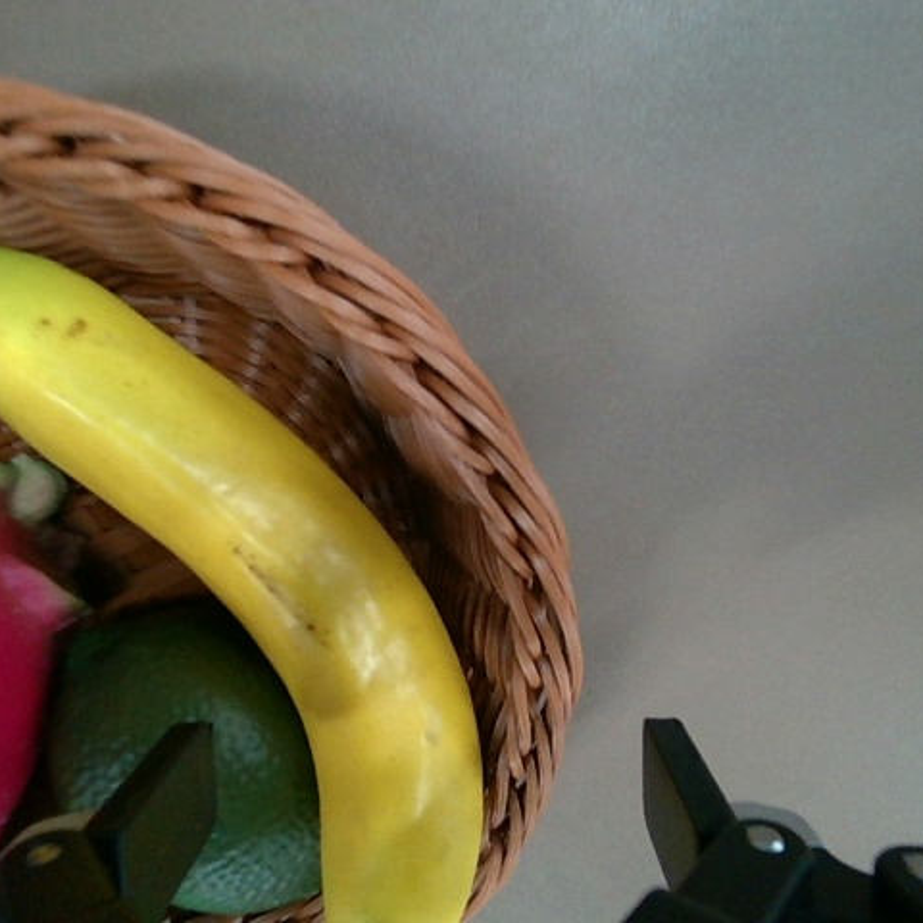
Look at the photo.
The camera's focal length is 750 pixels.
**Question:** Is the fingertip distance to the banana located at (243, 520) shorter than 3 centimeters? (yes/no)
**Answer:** No.

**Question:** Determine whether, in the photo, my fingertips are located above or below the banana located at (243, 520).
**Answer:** Below.

